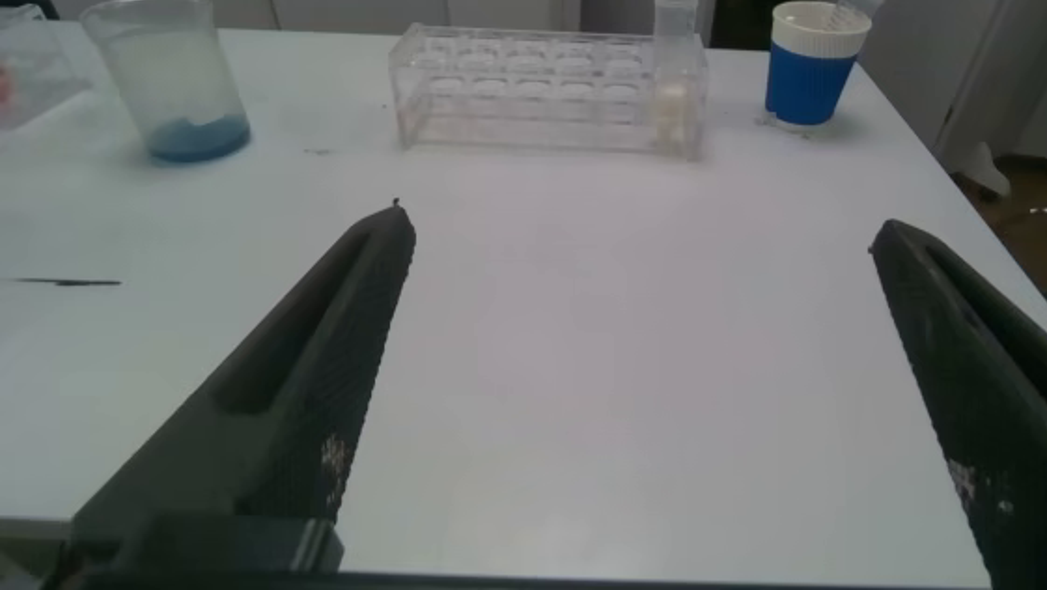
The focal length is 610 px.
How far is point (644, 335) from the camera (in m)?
0.333
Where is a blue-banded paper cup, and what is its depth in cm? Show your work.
Pixel: (814, 51)
Edges: (812, 124), (823, 2)
Apparent size = √((823 − 812)² + (124 − 2)²) = 122 px
True size ≈ 10.2 cm
Depth = focal length × true size / apparent size = 610 × 10.2 / 122 = 51.0 cm
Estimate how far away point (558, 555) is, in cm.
24.2
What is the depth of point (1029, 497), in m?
0.076
